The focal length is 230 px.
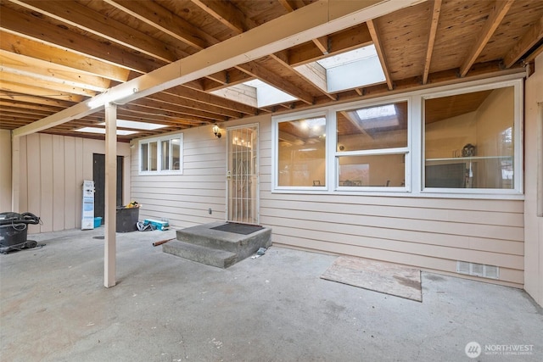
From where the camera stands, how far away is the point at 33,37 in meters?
1.99

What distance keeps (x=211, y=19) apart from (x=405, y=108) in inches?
115

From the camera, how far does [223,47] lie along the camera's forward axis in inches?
79.5

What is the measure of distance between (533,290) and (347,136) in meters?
2.89

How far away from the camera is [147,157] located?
23.6 feet

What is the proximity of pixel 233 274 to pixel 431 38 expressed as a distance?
3474 millimetres

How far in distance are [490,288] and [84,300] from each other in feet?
15.6

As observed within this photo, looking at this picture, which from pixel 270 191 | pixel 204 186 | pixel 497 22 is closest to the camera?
pixel 497 22

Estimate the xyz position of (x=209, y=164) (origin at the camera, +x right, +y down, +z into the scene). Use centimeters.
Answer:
(-149, -41, 562)

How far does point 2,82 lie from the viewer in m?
2.93

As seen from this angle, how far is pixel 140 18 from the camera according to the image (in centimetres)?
181

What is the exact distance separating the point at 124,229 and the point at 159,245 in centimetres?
194

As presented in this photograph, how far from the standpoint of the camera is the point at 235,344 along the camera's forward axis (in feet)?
6.25

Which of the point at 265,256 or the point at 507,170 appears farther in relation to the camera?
the point at 265,256

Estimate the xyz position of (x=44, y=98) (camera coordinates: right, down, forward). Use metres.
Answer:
(-3.53, -1.28, 3.61)

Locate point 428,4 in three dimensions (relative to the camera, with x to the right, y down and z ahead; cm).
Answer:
(124, -139, 182)

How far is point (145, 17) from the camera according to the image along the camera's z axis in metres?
1.81

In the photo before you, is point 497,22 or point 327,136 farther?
point 327,136

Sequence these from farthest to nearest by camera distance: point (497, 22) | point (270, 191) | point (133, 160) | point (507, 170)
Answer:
point (133, 160) → point (270, 191) → point (507, 170) → point (497, 22)

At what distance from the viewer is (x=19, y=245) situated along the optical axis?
4406 millimetres

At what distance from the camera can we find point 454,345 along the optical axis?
188 cm

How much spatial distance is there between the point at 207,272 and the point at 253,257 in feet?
2.82

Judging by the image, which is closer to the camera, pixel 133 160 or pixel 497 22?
pixel 497 22
